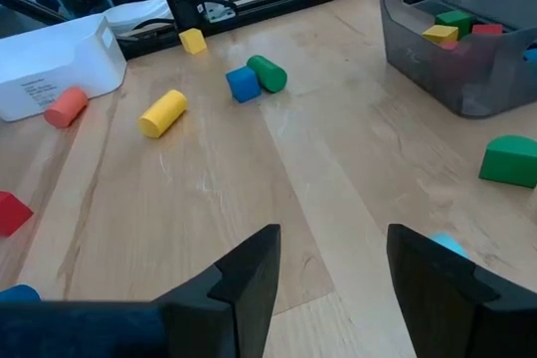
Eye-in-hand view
Input: Suppose the planner mirrors the frame horizontally. Which side, left or right, holds the green half-round?
Output: left
Input: Which edge of the green half-round, right or left as the camera sees it, should a person grab to hold it at the end farthest from the gripper?
Output: right
